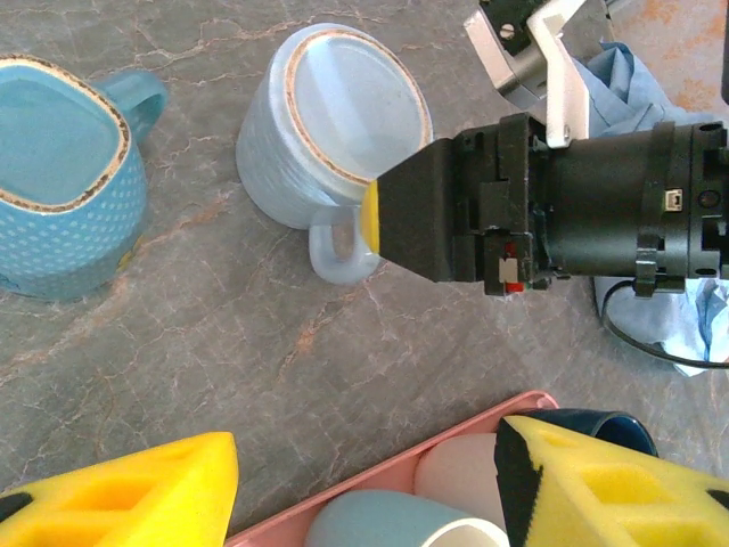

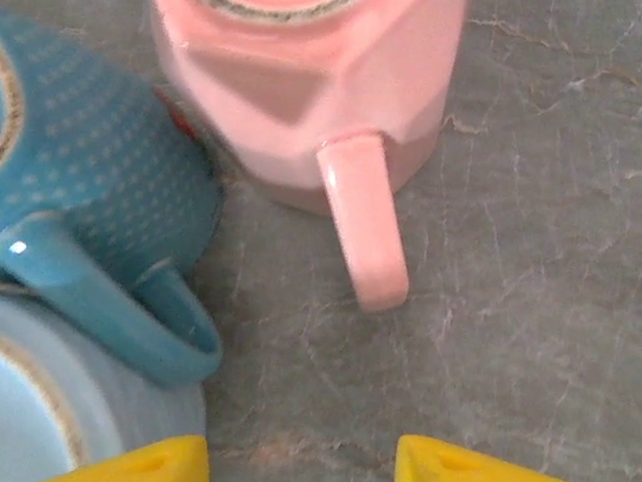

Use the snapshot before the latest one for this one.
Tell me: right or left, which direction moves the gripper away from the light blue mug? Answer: right
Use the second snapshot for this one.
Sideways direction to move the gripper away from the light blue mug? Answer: right
